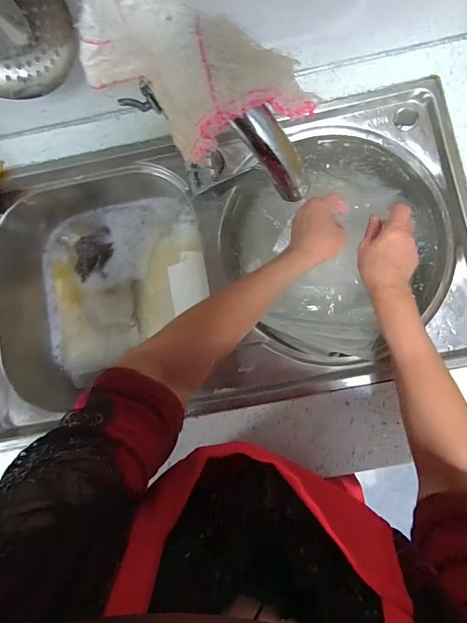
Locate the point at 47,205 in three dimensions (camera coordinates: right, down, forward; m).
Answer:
(-0.335, -0.197, 0.675)

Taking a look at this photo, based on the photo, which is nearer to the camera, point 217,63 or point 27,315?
point 217,63

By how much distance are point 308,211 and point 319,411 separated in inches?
10.67

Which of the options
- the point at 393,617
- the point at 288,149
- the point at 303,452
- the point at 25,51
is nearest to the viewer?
the point at 288,149

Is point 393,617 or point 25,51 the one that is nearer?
point 393,617

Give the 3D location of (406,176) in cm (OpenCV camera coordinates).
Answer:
(26.8, -21.0, 52.0)

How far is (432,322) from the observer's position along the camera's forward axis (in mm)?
505

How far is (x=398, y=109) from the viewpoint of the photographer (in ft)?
1.587

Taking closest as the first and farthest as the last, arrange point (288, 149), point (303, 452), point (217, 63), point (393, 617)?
point (217, 63), point (288, 149), point (393, 617), point (303, 452)

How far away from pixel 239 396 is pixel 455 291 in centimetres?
34.2

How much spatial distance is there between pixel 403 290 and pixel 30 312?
2.013 feet

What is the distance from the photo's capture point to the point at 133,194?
704 mm

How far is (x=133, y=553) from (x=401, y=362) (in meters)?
0.310

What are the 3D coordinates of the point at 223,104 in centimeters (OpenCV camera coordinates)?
(-0.5, -10.6, 17.6)

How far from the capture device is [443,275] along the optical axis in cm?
50.4

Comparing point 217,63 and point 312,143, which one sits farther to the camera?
point 312,143

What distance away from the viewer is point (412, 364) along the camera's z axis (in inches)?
15.65

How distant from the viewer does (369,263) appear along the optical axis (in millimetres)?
441

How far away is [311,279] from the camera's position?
1.800 ft

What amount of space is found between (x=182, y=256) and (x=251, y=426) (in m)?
0.311

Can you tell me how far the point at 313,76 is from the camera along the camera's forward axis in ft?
1.603

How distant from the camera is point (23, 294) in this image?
26.39 inches

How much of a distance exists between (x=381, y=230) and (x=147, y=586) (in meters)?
0.410
